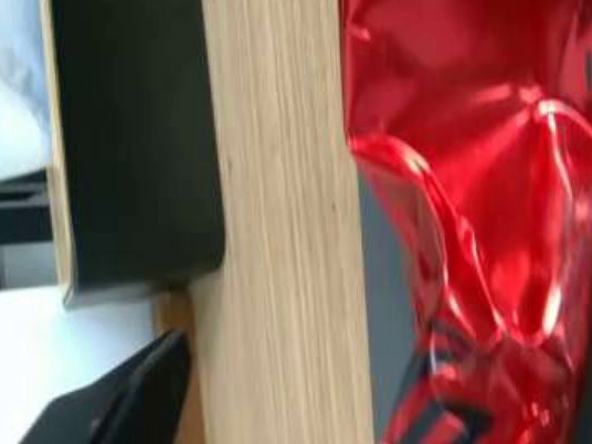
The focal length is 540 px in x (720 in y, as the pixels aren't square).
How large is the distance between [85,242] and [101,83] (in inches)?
2.29

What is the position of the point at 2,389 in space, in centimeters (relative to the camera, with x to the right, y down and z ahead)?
(-16.0, 7.0, 30.7)

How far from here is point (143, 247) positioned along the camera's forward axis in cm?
27.5

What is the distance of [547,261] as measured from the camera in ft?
0.337

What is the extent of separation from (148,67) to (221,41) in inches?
1.64

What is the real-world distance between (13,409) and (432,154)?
0.926 feet

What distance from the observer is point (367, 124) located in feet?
0.407

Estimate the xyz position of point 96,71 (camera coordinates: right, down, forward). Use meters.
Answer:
(-0.094, -0.053, 0.273)

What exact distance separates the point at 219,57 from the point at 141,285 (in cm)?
10.3

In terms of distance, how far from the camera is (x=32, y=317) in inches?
12.69

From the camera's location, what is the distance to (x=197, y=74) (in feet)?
0.988

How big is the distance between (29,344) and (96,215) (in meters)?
0.093

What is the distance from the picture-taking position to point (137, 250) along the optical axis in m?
0.274

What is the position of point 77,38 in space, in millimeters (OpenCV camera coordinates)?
(-102, -64, 271)

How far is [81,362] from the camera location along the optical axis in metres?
0.331

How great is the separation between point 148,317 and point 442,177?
276mm

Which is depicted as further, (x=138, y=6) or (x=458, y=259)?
(x=138, y=6)

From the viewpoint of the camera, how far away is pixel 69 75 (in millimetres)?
267

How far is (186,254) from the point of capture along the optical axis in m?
0.287
